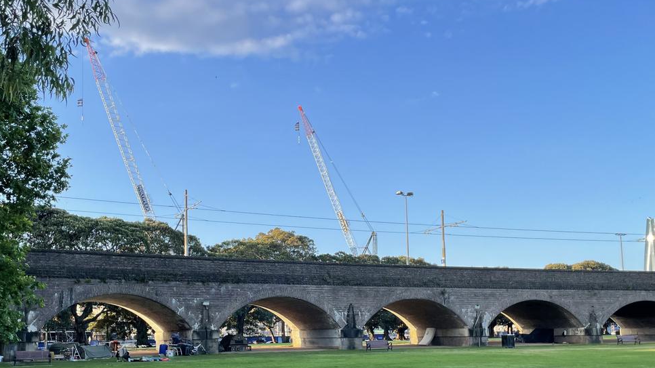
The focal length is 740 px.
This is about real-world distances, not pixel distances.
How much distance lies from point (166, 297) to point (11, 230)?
19637 millimetres

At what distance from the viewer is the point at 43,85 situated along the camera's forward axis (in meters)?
10.4

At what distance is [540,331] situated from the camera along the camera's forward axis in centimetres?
5261

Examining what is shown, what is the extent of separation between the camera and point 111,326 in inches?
2201

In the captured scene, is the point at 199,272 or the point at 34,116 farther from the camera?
the point at 199,272

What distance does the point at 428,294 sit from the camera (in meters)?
44.1

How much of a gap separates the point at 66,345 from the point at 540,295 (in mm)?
29127

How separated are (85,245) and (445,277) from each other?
27.3 m

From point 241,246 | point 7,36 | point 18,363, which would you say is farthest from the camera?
point 241,246

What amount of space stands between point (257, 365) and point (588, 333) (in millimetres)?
31857

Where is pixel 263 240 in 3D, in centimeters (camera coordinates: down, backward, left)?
(559, -7264, 637)

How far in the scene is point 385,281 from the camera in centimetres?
4308

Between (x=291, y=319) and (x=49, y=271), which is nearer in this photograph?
(x=49, y=271)

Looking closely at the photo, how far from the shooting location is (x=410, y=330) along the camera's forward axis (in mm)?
52619

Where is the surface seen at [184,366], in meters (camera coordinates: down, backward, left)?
(5.95, -23.56, 4.66)

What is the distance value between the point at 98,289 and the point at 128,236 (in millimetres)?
22484

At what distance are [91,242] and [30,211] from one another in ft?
128

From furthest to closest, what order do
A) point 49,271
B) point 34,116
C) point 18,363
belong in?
point 49,271 > point 18,363 > point 34,116

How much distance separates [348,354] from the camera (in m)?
33.3

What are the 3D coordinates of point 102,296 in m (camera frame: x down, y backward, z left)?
(5.45, -34.99, 10.88)

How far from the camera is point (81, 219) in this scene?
181 ft

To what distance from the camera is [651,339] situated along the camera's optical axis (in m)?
55.6

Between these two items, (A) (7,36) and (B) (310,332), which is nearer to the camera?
(A) (7,36)
